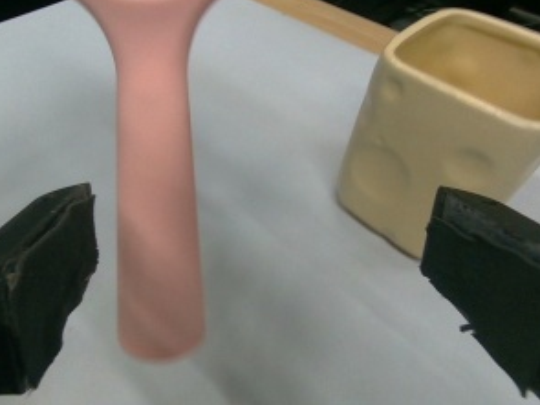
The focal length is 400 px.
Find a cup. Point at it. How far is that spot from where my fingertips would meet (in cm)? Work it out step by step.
Where the fingertips would meet: at (250, 207), depth ≈ 11.2 cm
Cup: at (464, 131), depth ≈ 17.1 cm
Forward = object depth - fingertip depth = 17.1 - 11.2 = 5.9 cm
Right of the fingertips ≈ 9.7 cm
Down from the fingertips ≈ -3.0 cm
Total distance = √(forward² + right² + down²) = √(5.9² + 9.7² + (-3.0)²) = 11.7 cm
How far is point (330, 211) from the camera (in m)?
0.265
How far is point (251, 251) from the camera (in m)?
0.244
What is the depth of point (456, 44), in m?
0.228
